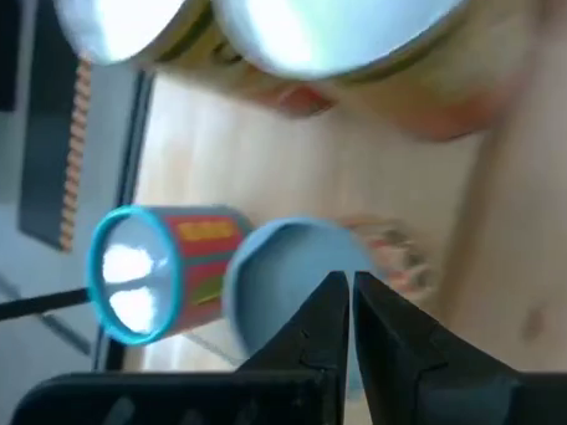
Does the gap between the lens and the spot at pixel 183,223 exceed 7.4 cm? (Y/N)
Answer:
Y
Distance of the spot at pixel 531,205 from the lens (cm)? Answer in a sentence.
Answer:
It's about 17.9 cm away.
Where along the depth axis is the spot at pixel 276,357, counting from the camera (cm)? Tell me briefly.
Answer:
Estimated at 6.2 cm.
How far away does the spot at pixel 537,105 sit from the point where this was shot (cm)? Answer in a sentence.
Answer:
It's about 17.7 cm away.
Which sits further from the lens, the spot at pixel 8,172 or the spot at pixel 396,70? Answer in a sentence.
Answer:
It would be the spot at pixel 8,172.
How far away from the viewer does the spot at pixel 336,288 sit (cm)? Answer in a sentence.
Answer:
That's 9.1 cm.
